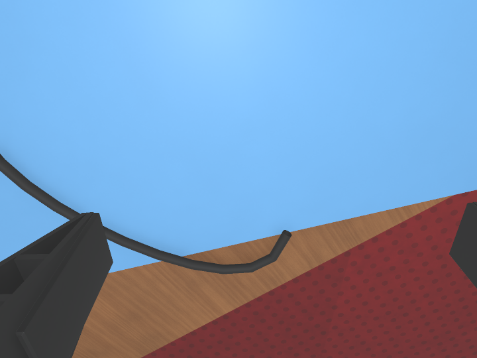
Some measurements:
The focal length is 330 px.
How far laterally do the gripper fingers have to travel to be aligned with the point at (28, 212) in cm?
left: 13.8 centimetres
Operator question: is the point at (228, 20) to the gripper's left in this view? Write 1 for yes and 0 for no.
1
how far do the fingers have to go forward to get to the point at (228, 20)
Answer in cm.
9.9 centimetres
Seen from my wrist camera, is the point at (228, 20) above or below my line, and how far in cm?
up: 4.7 centimetres
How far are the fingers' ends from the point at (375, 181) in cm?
12.8 centimetres
